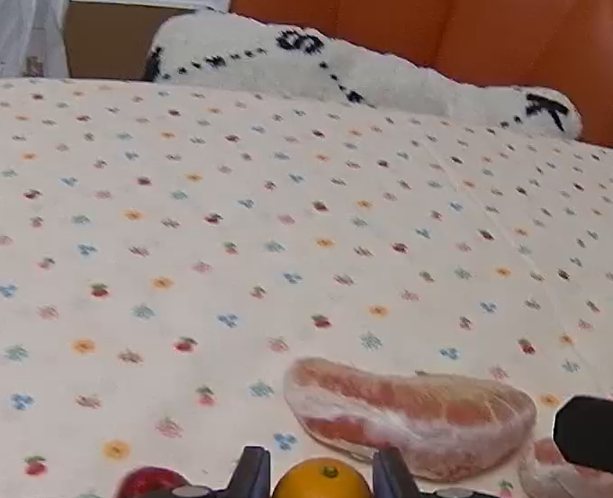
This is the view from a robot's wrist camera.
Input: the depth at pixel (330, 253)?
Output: about 30.3 cm
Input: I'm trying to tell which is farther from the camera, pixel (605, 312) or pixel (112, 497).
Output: pixel (605, 312)
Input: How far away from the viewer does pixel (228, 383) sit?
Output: about 22.6 cm
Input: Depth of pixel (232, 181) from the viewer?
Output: about 34.0 cm
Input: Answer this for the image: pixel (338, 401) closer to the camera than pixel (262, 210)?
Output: yes
